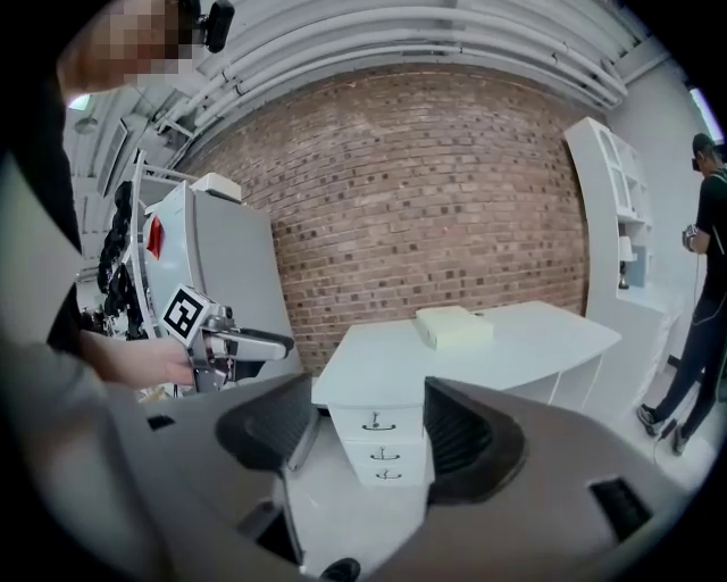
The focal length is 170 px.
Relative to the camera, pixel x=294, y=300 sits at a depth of 104.5 centimeters.
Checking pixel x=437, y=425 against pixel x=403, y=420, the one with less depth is pixel x=437, y=425.
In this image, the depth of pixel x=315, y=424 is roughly 102.3 centimeters.
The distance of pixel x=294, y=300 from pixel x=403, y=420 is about 89.2 centimeters.
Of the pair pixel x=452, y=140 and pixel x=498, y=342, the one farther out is pixel x=452, y=140.
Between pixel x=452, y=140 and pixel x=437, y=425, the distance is 123.4 centimeters.
